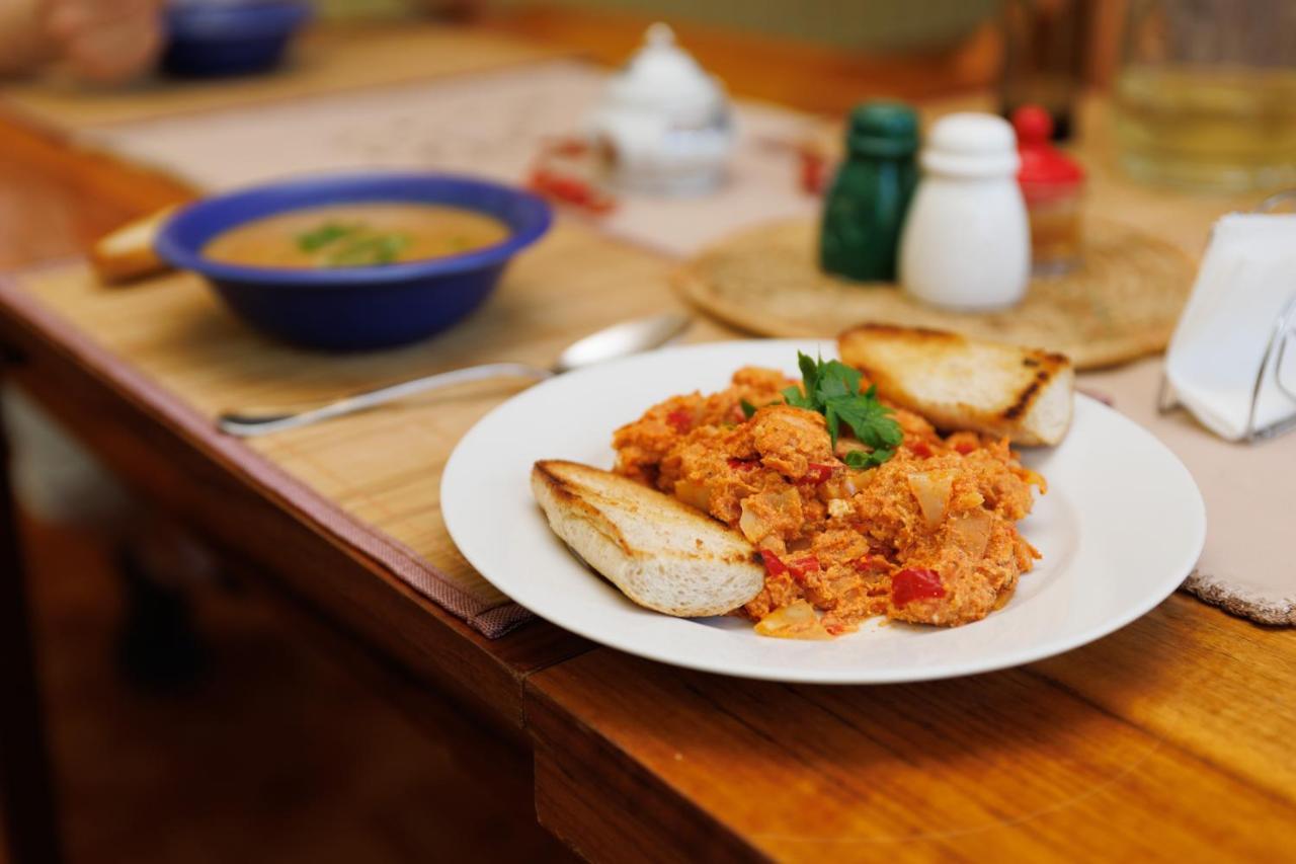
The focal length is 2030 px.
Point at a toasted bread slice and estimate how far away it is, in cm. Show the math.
Pixel: (967, 382)
Opposite edges: (837, 345), (1070, 410)
Span in the image = sqrt((1070 - 837)**2 + (410 - 345)**2) = 242 px
Physical span ~ 8.9 cm
Distance from the camera = focal length * physical span / span in the image = 2030 * 8.9 / 242 = 74.7 cm
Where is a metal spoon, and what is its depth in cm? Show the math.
Pixel: (384, 394)
Opposite edges: (221, 429), (687, 324)
Span in the image = sqrt((687 - 221)**2 + (429 - 324)**2) = 478 px
Physical span ~ 20.3 cm
Distance from the camera = focal length * physical span / span in the image = 2030 * 20.3 / 478 = 86.2 cm
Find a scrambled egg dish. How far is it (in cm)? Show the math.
Pixel: (842, 507)
Opposite edges: (617, 434), (1029, 566)
Span in the image = sqrt((1029 - 617)**2 + (566 - 434)**2) = 433 px
Physical span ~ 14.3 cm
Distance from the camera = focal length * physical span / span in the image = 2030 * 14.3 / 433 = 67.0 cm
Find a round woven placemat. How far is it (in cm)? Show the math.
Pixel: (1046, 317)
Opposite edges: (676, 282), (1183, 305)
Span in the image = sqrt((1183 - 676)**2 + (305 - 282)**2) = 508 px
Physical span ~ 23.8 cm
Distance from the camera = focal length * physical span / span in the image = 2030 * 23.8 / 508 = 95.1 cm
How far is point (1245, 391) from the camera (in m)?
0.799
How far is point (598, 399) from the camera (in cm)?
76.9
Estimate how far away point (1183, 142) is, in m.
1.177
